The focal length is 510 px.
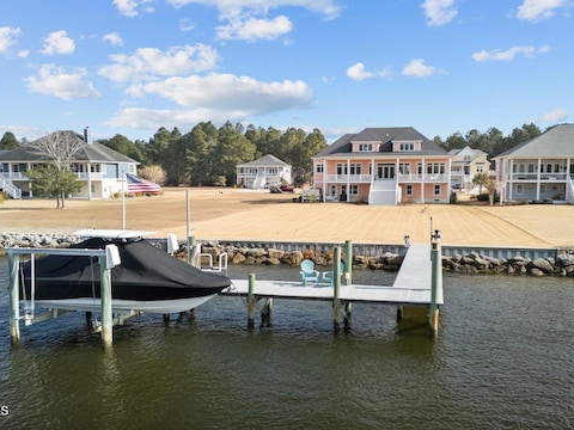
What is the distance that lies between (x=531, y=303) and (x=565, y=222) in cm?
1948

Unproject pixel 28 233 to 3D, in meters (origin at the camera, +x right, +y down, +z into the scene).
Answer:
(-15.09, 1.08, 29.84)

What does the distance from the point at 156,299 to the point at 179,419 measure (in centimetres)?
450

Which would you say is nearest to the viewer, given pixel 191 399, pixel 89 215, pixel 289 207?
pixel 191 399

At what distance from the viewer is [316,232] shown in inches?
1148

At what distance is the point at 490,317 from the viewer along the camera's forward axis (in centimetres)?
1519

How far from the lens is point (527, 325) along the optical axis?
1445cm

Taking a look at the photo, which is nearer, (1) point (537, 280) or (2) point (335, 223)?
(1) point (537, 280)

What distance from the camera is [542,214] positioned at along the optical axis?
129 ft

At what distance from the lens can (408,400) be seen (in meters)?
10.0

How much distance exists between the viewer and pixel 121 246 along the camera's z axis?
14.1 meters

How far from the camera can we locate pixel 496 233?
1102 inches

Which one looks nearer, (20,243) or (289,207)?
(20,243)

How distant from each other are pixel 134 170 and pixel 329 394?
235ft

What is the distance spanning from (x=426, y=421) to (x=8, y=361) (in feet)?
31.7

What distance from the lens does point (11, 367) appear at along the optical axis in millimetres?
11858

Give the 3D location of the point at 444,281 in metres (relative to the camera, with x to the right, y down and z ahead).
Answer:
(6.23, 2.63, 19.89)

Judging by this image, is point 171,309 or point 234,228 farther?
point 234,228

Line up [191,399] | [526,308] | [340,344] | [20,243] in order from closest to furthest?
1. [191,399]
2. [340,344]
3. [526,308]
4. [20,243]

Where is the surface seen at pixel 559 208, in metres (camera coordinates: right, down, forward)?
(24.56, -0.59, 45.05)

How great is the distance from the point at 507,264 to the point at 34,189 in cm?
4632

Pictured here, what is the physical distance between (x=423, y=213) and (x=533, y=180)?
18.2 m

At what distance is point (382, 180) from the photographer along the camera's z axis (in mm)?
54364
